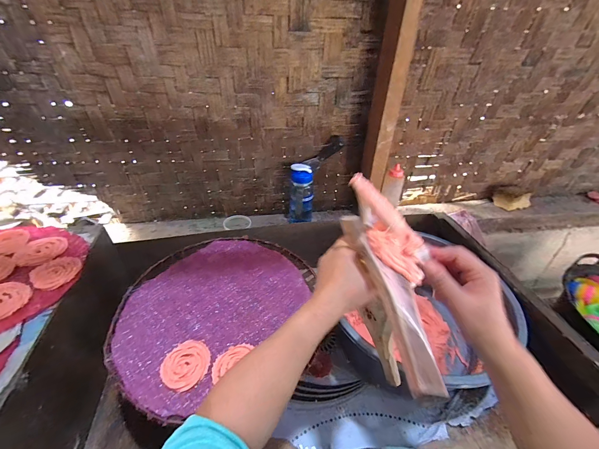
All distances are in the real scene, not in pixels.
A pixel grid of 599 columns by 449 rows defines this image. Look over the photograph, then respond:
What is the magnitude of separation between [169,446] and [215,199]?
71.6cm

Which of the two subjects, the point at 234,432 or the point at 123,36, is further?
the point at 123,36

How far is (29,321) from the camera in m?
0.46

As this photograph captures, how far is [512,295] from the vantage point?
2.002ft

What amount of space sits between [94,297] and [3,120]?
0.51m

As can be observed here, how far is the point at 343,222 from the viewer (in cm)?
36.5

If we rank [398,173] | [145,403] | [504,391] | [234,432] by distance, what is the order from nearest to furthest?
[234,432] → [504,391] → [145,403] → [398,173]

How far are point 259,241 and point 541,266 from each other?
1.18 metres

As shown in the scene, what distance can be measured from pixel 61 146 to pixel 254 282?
0.65 metres

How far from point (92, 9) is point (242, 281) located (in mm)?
625

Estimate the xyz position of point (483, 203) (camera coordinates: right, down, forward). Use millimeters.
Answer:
(692, -80, 1045)

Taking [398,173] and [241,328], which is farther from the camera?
[398,173]

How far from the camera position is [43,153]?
745 mm

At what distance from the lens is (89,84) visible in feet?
2.10

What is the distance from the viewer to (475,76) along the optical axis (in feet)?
2.54

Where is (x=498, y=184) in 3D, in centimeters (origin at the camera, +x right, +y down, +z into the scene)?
(75.5, -15.2, 105.1)

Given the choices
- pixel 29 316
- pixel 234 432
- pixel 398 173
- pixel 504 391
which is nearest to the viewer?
pixel 234 432

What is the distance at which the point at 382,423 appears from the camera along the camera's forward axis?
22.20 inches

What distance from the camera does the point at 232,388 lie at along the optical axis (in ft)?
0.92

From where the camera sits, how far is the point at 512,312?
59.5cm

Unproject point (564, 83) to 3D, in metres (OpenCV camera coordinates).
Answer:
(0.770, -0.411, 0.808)

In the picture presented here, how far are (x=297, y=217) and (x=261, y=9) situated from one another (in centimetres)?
52.1

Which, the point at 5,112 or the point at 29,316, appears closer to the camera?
the point at 29,316
